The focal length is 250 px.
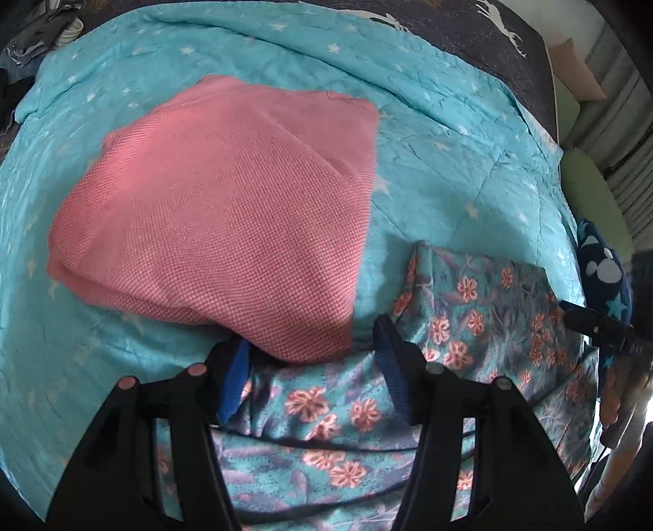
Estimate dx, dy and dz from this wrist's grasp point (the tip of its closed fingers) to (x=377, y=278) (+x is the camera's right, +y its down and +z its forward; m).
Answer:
(0.035, -0.023, 0.010)

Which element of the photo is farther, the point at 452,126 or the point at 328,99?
the point at 452,126

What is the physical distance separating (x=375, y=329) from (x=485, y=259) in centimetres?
11.6

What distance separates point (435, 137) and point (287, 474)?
13.83 inches

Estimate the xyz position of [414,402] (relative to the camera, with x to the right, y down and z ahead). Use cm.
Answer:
(3.1, 4.6, 6.6)

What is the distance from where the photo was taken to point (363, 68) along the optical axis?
0.341 metres

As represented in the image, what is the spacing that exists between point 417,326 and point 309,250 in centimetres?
6.6

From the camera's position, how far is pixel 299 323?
101mm

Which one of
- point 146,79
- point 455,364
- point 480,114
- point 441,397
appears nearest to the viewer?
point 441,397

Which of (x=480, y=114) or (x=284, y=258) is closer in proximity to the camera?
(x=284, y=258)

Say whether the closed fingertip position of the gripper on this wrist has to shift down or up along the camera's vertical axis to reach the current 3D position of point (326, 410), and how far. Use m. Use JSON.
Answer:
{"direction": "down", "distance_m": 0.036}

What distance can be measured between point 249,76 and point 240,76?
1.6 centimetres

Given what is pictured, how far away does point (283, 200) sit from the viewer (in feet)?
0.398

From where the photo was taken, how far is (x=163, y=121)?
121mm

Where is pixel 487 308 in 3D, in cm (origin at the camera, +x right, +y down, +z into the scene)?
(11.9, 3.4, 14.3)

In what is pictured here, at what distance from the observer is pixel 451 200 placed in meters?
0.191

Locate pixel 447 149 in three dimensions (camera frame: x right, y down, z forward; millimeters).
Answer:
(155, -129, 248)

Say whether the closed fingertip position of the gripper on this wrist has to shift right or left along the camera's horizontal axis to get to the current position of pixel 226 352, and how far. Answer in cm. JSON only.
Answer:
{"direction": "left", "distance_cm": 3.4}

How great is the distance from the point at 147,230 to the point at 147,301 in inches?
1.27

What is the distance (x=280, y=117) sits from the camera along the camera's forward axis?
0.160m

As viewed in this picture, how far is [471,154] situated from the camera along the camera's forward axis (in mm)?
266

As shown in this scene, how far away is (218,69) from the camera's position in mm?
308

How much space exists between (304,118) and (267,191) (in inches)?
3.43

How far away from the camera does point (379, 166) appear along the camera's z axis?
18.9cm

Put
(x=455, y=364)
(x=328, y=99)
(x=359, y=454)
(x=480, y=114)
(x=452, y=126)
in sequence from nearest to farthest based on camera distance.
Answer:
(x=359, y=454), (x=455, y=364), (x=328, y=99), (x=452, y=126), (x=480, y=114)

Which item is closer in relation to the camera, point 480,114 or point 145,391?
point 145,391

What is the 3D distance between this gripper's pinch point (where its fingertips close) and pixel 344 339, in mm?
28
